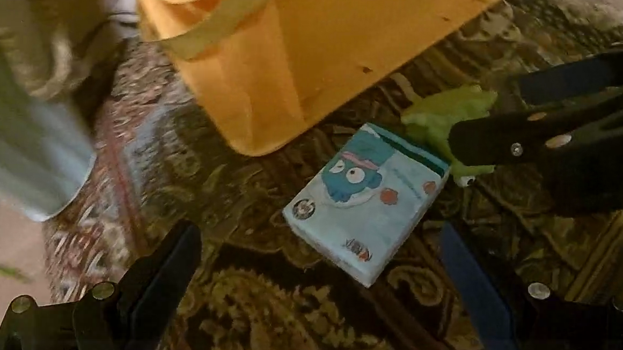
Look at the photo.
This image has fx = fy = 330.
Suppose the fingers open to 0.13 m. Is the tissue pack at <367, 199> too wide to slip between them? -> no
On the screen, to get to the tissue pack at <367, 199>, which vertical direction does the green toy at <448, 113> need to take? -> down
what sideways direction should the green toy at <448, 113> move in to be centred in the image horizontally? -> left
